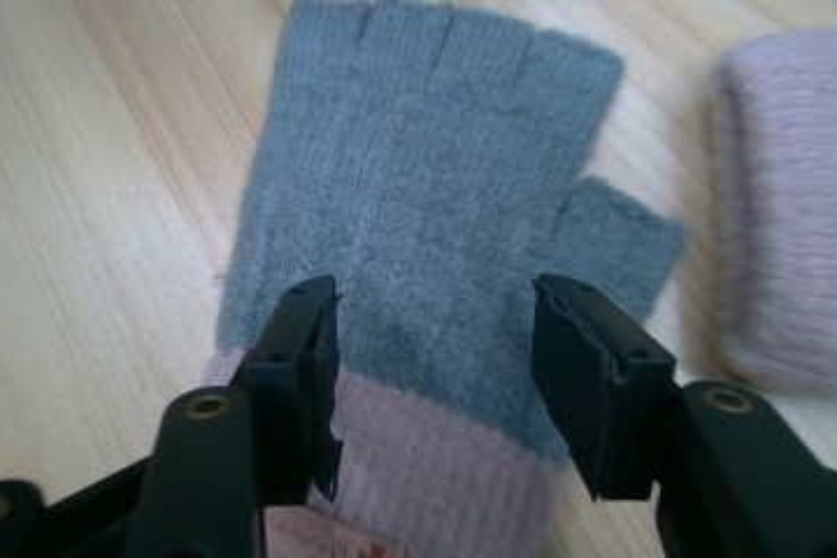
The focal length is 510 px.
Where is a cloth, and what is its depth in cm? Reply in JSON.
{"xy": [800, 112], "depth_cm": 10.8}
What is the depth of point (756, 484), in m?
0.050
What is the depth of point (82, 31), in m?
0.153
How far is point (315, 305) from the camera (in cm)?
8.5
